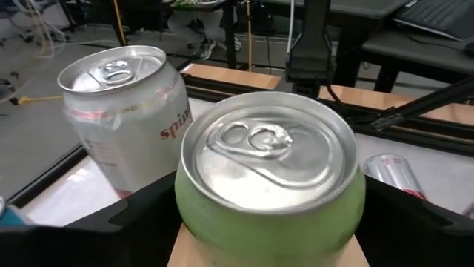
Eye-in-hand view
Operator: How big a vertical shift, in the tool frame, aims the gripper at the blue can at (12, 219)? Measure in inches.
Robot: 4.0 down
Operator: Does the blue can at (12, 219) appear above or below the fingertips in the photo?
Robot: below
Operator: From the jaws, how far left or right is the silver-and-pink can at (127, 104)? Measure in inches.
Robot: 2.5 left
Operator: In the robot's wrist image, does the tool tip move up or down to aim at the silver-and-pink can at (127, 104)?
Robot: up
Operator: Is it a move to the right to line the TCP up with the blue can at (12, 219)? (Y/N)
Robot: N
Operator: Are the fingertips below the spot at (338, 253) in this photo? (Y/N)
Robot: N
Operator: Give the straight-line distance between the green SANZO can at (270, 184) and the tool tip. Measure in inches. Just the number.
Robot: 1.6
